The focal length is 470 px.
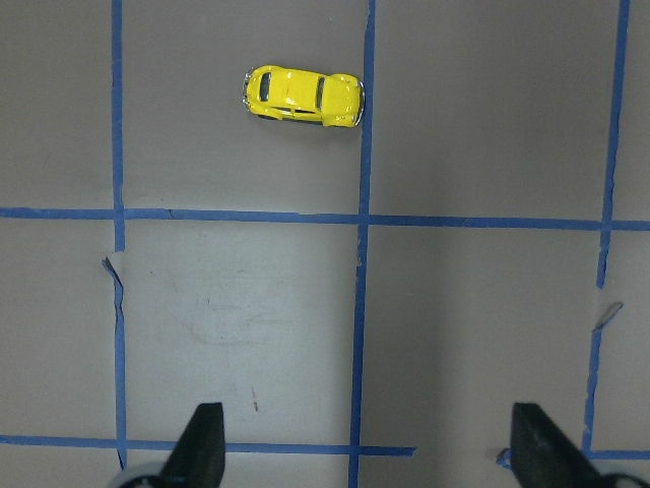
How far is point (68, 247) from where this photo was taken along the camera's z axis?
0.47m

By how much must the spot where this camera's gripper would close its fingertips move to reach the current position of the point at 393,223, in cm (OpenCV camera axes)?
(5.2, -7.8, 30.5)

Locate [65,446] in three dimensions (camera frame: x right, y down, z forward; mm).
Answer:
(-274, 212, 486)

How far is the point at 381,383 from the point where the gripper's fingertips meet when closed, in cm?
33.5

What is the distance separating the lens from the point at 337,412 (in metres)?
0.48

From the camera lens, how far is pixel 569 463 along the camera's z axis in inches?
4.39

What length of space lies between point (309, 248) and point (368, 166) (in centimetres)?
10.0

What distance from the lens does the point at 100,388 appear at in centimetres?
48.0

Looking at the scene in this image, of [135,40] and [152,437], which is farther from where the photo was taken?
[152,437]

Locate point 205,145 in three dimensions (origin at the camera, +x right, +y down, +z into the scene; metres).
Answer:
(-0.121, -0.095, 0.458)

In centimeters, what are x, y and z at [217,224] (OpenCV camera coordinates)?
(-11.0, -1.9, 46.5)

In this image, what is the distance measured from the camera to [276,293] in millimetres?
472

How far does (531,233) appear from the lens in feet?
1.53

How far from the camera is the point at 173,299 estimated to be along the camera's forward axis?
0.47m

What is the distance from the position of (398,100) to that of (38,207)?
369 mm

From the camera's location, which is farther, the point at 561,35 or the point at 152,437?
the point at 152,437

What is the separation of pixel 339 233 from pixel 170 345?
8.10 inches

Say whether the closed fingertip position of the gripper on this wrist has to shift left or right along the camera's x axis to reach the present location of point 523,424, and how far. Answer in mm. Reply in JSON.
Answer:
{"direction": "right", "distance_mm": 45}

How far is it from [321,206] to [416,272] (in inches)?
4.57

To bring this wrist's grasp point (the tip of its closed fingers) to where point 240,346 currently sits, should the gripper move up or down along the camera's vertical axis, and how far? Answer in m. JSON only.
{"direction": "down", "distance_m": 0.046}

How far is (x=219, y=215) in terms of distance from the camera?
46.4 cm

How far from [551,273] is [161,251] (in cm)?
39.0

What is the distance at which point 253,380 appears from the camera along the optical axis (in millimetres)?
480

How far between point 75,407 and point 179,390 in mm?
109
